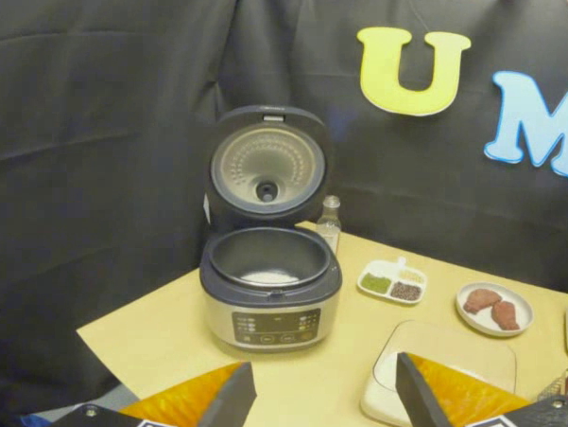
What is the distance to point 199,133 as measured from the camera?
105.2 cm

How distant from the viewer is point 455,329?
522 millimetres

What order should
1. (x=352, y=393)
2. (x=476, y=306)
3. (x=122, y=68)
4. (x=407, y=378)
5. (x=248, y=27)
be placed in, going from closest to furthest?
(x=407, y=378) < (x=352, y=393) < (x=476, y=306) < (x=122, y=68) < (x=248, y=27)

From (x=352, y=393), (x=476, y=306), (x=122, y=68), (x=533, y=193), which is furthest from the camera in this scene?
(x=122, y=68)

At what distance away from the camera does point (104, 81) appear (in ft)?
2.375

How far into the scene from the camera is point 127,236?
0.919m

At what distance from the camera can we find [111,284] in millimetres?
894

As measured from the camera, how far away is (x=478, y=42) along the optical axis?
24.17 inches

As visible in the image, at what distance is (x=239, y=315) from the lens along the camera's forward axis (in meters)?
0.416

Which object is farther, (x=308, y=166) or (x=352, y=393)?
(x=308, y=166)

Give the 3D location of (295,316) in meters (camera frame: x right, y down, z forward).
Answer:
(0.013, 0.173, 0.423)

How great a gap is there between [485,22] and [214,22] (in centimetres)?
95.7

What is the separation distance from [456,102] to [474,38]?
0.846 ft

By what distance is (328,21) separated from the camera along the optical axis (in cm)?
82.7

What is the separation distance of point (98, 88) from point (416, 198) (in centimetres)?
105.9

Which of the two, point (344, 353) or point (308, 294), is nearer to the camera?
point (308, 294)

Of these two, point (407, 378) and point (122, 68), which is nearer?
point (407, 378)

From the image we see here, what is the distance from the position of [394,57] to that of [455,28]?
0.231 m

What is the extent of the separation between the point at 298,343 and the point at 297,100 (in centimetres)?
84.2

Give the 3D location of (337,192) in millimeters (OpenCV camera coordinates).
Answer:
(175, -78, 972)

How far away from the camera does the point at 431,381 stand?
98 millimetres

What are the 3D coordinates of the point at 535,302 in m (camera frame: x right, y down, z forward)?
(0.672, 0.279, 0.573)

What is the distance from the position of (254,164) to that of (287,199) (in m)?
0.108
